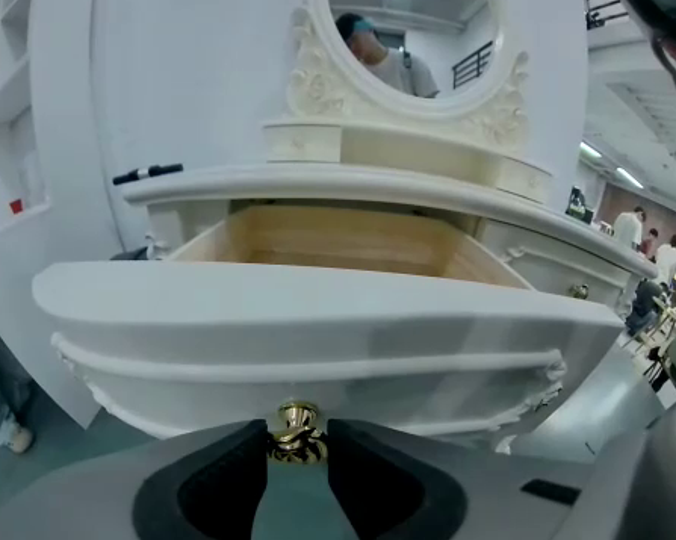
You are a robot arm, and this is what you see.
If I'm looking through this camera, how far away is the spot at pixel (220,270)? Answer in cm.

9.8 centimetres

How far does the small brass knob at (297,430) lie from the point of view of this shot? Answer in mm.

83 millimetres

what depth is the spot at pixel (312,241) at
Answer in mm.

346 millimetres

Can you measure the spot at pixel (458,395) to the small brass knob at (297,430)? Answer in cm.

8.7 centimetres

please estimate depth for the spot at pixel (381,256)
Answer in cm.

35.8 centimetres

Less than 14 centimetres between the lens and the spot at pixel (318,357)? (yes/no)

yes

